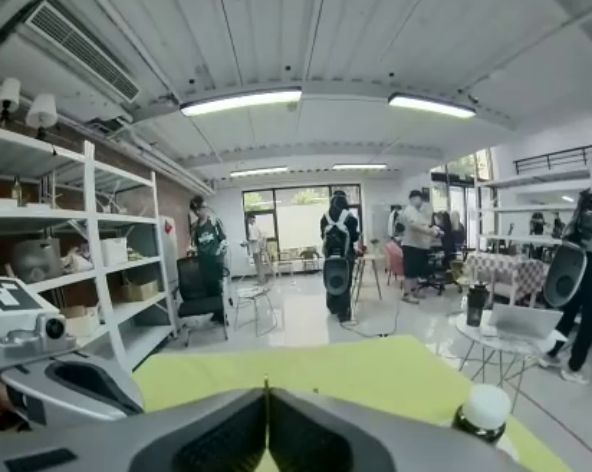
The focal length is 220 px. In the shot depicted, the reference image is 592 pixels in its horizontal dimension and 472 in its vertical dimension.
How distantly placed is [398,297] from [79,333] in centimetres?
373.2

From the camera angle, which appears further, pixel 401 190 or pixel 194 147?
pixel 401 190

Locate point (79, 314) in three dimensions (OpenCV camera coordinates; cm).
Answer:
(-141.3, 45.1, 94.7)

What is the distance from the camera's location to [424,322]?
7.381 ft

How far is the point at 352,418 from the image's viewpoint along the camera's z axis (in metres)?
0.06

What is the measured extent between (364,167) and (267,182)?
1.92m

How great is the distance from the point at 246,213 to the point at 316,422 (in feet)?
14.80

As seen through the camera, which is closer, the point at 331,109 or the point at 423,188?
the point at 331,109

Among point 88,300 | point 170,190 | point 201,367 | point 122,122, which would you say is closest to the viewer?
point 201,367

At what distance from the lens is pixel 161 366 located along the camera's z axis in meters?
0.43

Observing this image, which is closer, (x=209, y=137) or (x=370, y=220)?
(x=209, y=137)

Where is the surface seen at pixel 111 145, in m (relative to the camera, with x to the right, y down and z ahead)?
(-2.005, -1.131, 1.925)

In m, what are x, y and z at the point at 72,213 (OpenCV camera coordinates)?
(-1.367, -0.221, 0.966)

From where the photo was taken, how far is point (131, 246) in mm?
1948

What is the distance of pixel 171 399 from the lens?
31.3 centimetres

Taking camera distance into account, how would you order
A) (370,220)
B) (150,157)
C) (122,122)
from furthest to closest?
(370,220) > (150,157) > (122,122)

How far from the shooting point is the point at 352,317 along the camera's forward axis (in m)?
2.54

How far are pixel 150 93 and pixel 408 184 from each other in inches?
196.39

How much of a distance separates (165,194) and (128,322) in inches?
90.81

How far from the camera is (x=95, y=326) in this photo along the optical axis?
3.270 feet

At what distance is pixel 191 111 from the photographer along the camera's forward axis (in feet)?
5.94

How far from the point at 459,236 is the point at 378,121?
3.57 m

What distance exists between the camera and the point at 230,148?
3.62m
